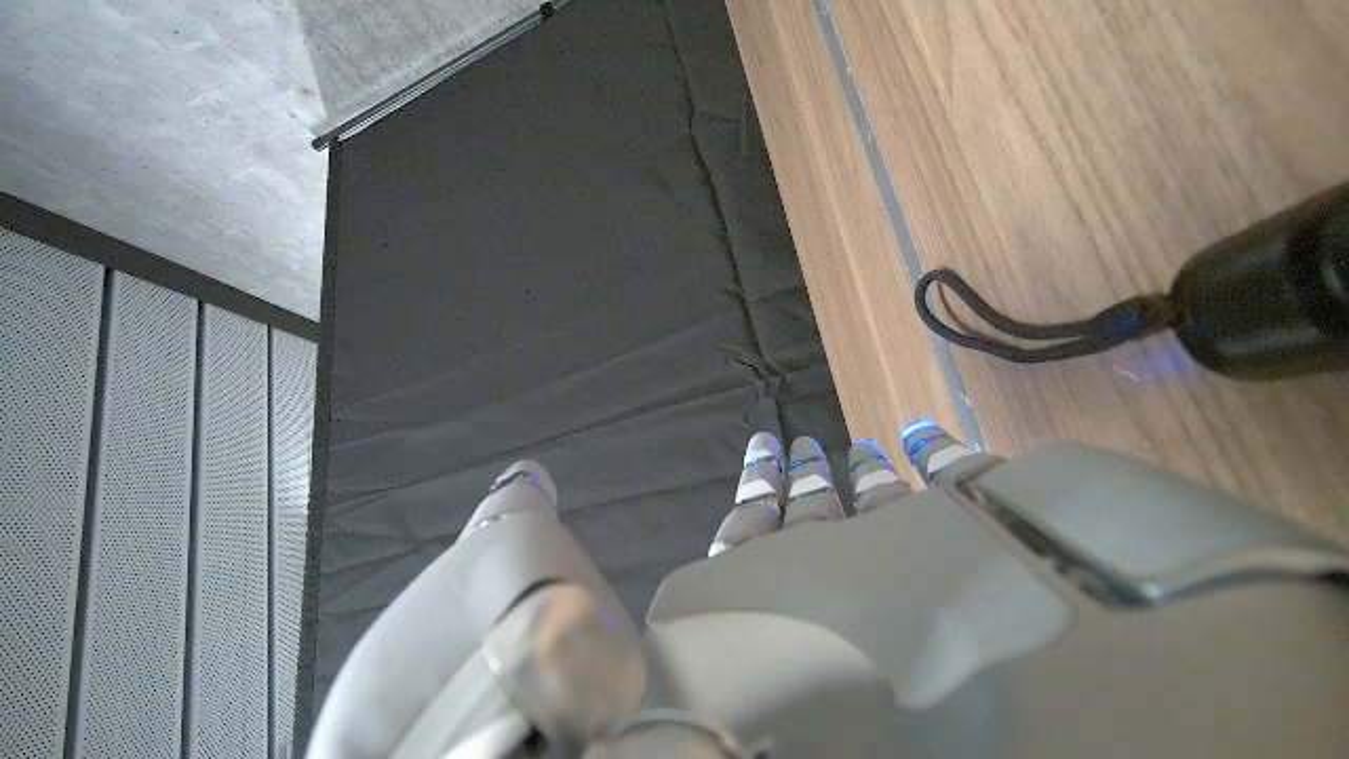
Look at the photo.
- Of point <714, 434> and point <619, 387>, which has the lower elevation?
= point <714, 434>
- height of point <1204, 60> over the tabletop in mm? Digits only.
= 0
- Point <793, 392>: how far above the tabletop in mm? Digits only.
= 33
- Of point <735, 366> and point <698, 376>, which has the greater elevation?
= point <698, 376>
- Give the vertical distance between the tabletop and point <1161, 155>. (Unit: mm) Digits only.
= 0
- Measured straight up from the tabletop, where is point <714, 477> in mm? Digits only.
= 157
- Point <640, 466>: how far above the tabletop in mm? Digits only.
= 256
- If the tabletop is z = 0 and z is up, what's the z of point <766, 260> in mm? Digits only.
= 22
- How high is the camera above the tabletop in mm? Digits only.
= 112
